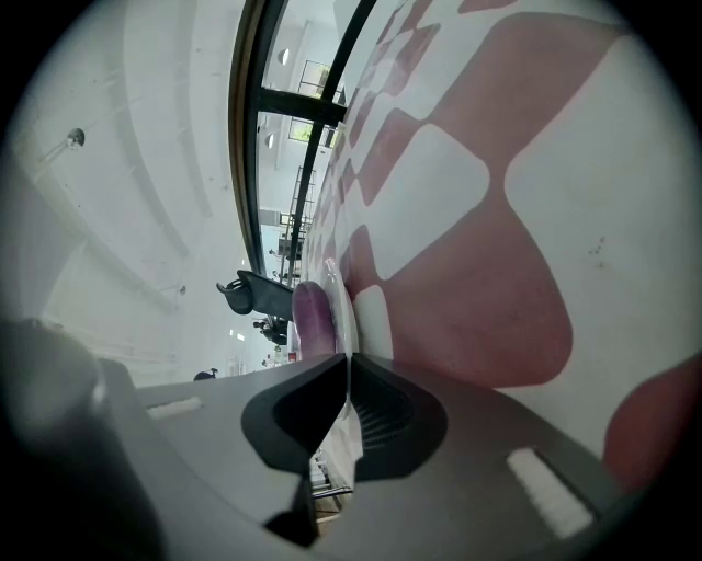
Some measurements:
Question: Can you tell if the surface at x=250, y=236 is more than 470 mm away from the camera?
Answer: yes

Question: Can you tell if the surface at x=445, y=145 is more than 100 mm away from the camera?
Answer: no

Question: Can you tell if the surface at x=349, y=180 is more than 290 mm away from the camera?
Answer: no

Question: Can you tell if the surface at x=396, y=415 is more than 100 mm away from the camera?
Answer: no

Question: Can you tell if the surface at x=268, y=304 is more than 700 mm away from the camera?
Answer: yes

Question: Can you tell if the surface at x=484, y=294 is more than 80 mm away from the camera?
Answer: no

